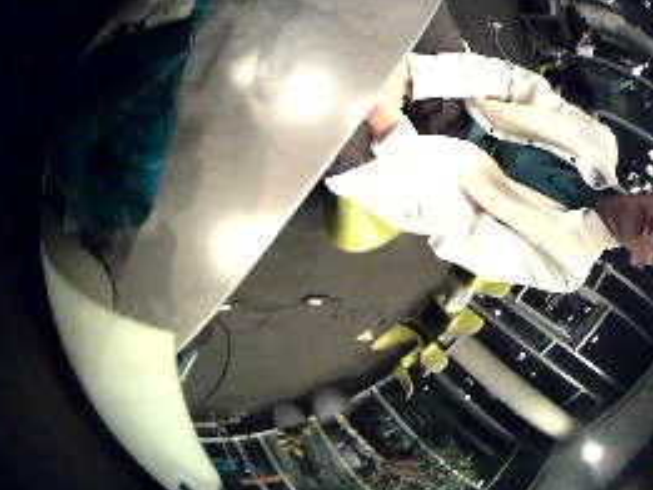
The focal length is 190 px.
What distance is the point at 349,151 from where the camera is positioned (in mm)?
285

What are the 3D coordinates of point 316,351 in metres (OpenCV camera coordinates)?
(-0.139, 1.035, 1.764)

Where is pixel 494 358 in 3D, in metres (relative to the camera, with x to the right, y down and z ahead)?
(2.569, 2.061, 2.053)

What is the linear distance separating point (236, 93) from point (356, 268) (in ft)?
4.343

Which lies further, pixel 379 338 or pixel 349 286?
pixel 379 338

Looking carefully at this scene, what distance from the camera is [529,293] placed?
2.133 metres

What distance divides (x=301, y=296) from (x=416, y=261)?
111.0 centimetres

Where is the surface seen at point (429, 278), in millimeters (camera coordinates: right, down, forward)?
(1199, 440, 2024)

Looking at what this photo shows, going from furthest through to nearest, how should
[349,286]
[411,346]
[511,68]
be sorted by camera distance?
[411,346] → [349,286] → [511,68]

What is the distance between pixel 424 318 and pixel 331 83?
3221mm

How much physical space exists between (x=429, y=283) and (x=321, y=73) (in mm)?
2457

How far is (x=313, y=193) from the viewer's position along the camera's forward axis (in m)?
0.920

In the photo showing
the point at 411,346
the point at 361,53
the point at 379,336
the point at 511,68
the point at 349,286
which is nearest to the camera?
the point at 361,53

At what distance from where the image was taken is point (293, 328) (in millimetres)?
1428

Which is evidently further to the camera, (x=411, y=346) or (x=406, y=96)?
(x=411, y=346)

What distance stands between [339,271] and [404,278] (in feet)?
2.669

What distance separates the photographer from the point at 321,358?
1900 mm

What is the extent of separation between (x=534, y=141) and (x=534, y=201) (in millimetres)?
141

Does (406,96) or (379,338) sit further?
(379,338)

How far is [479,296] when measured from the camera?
9.353 ft

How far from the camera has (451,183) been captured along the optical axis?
0.298 meters

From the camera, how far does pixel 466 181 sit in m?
0.286

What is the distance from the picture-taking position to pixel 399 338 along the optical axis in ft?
7.132
